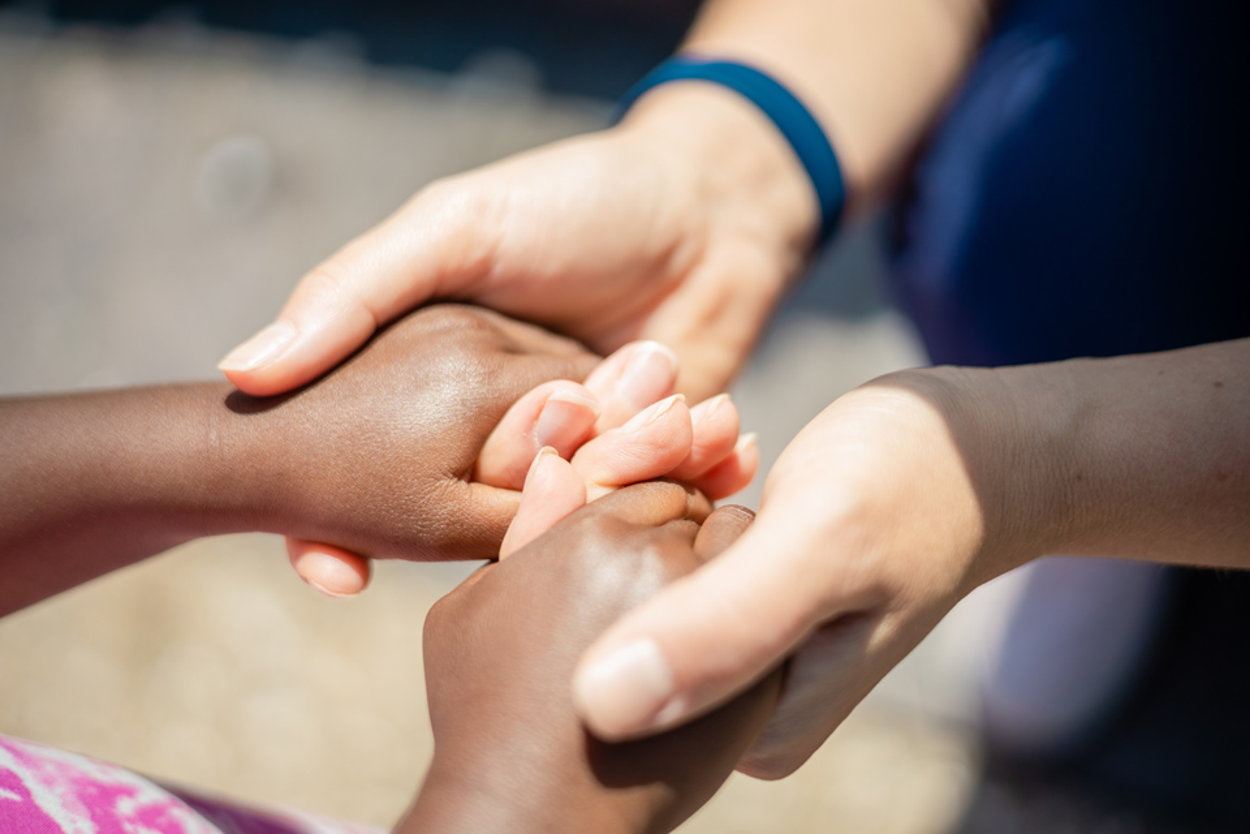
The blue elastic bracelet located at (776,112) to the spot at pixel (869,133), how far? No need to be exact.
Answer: 0.03 metres
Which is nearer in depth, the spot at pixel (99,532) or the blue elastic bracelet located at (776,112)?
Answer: The spot at pixel (99,532)
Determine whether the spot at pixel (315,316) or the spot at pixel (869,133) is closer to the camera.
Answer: The spot at pixel (315,316)
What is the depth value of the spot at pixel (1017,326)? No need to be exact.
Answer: 0.29 metres
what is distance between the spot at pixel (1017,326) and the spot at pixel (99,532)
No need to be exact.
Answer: 0.23 metres
